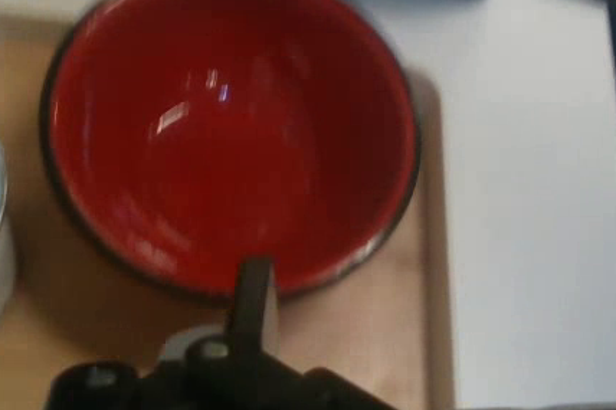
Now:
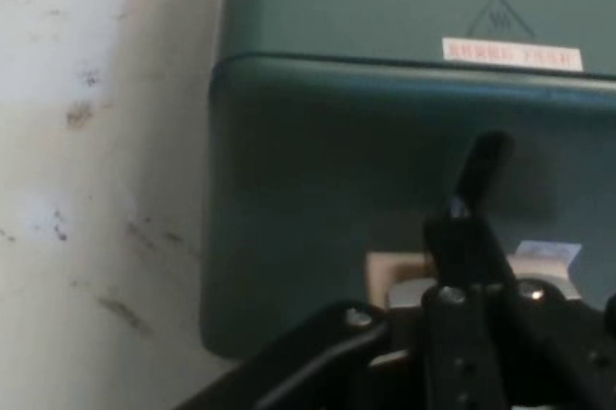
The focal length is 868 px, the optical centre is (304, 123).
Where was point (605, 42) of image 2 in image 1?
out of view
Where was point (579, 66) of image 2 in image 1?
out of view
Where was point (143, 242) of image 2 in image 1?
out of view
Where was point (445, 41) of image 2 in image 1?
out of view
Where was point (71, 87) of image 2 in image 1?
out of view
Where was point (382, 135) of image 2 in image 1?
out of view
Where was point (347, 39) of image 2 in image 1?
out of view
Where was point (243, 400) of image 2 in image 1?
on the gripper
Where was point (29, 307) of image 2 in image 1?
out of view
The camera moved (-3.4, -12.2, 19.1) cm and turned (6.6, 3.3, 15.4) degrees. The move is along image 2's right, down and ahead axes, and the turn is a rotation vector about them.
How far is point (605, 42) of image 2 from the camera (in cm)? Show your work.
Match in image 1: out of view, so can't triangulate
Depth ≈ 19.2 cm
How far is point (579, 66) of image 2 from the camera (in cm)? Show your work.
Match in image 1: out of view, so can't triangulate
Depth ≈ 18.7 cm
